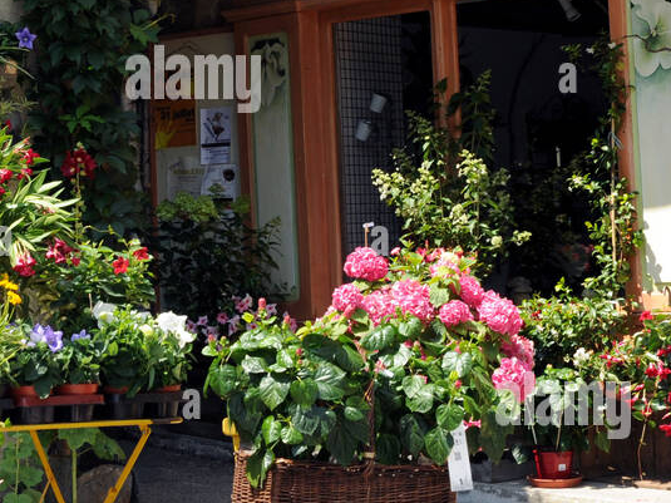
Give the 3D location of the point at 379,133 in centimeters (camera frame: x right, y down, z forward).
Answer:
(29, -79, 1144)

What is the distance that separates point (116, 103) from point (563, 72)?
2.80m

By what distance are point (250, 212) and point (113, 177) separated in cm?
235

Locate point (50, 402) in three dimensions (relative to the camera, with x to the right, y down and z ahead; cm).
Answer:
(-95, 50, 565)

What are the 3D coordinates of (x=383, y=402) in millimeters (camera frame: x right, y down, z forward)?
(166, 531, 6088)

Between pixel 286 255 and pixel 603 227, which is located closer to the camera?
pixel 603 227

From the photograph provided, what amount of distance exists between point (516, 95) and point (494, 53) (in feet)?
1.18

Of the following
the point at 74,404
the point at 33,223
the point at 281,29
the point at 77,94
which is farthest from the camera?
the point at 281,29

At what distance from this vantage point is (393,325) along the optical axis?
617 centimetres

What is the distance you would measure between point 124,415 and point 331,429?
713 mm

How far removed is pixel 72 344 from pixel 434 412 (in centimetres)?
129

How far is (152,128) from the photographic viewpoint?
480 inches

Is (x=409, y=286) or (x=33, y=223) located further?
(x=33, y=223)

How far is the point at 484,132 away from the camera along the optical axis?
408 inches

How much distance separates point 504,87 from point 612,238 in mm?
3097

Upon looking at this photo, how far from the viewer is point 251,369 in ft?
19.7

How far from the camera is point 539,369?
9.64 m

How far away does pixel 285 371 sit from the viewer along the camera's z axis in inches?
235

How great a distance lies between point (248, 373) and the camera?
6014 mm

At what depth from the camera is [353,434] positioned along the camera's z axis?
5.93m

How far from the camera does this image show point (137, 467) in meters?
10.4

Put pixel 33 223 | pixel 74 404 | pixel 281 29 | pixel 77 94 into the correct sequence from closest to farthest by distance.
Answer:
pixel 74 404 < pixel 33 223 < pixel 77 94 < pixel 281 29
